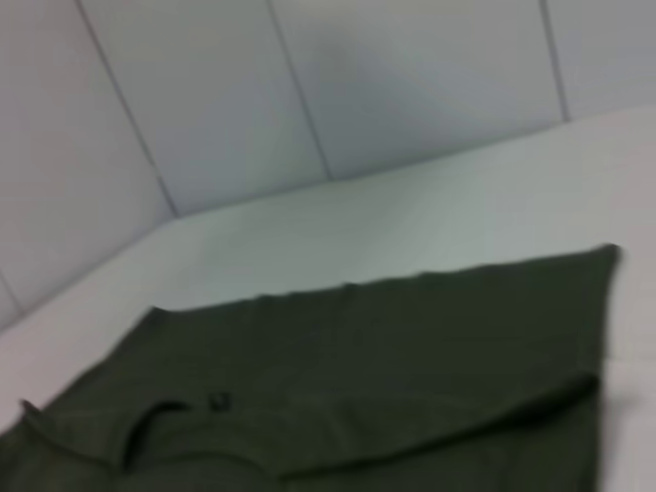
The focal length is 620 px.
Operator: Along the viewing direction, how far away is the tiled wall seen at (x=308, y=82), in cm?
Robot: That's 103.1 cm.
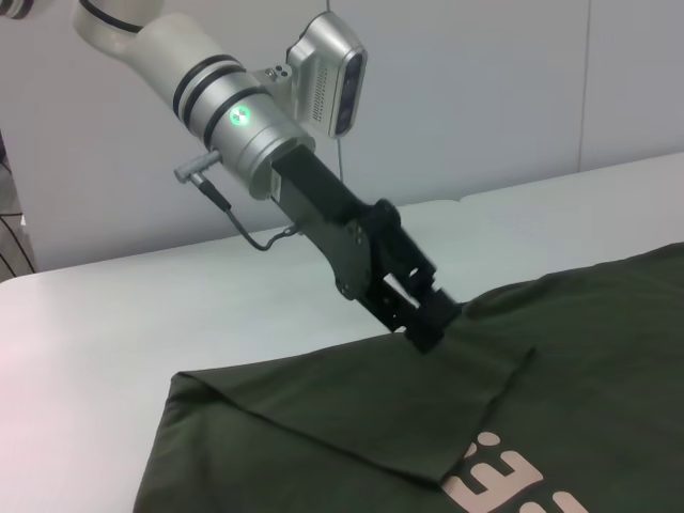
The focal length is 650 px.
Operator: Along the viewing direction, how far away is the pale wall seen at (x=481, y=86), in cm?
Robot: That's 91.7 cm.
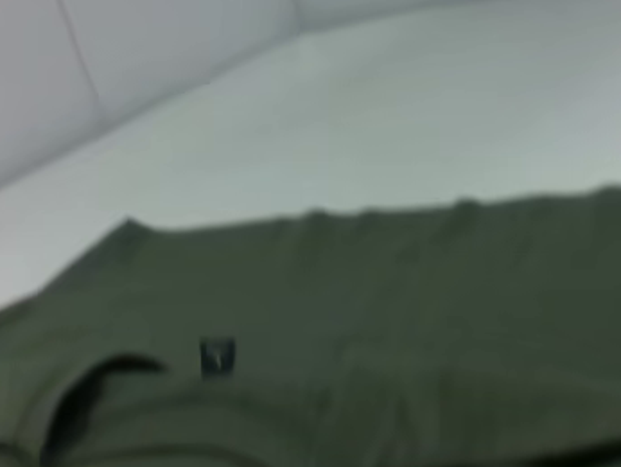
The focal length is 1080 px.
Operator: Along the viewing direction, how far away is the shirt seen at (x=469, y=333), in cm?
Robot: That's 47.1 cm.
